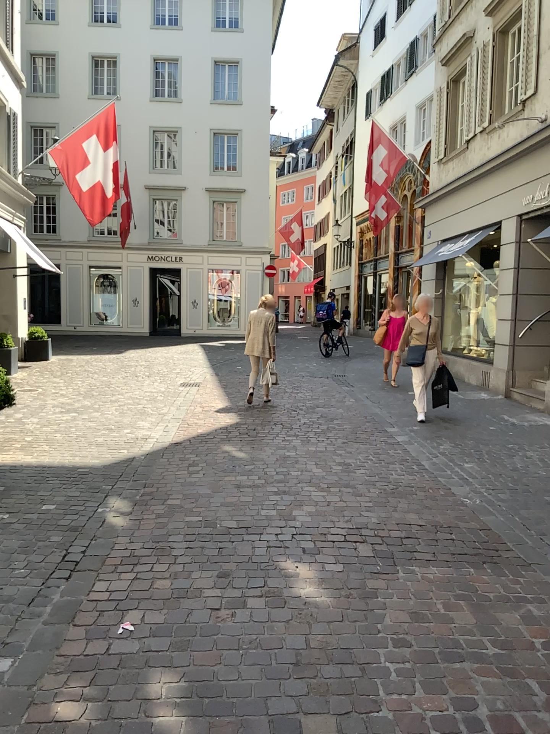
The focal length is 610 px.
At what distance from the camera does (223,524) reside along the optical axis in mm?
4125

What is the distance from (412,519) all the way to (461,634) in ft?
4.86

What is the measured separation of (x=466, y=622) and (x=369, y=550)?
0.88 m

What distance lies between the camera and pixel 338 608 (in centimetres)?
306

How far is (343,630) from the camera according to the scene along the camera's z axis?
112 inches

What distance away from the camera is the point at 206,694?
7.84 feet

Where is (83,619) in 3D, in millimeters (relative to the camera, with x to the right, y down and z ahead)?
(-934, 1230, 2955)

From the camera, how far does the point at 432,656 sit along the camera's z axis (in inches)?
105

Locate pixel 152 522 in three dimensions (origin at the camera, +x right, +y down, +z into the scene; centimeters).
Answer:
(-85, 107, 418)

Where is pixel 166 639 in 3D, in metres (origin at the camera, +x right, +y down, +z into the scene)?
(-0.50, 1.24, 2.76)

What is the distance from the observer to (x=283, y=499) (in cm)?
466

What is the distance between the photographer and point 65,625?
114 inches

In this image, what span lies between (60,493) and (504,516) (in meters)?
3.34

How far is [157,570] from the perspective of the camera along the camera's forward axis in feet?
11.3

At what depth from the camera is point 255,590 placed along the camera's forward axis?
3.21 m
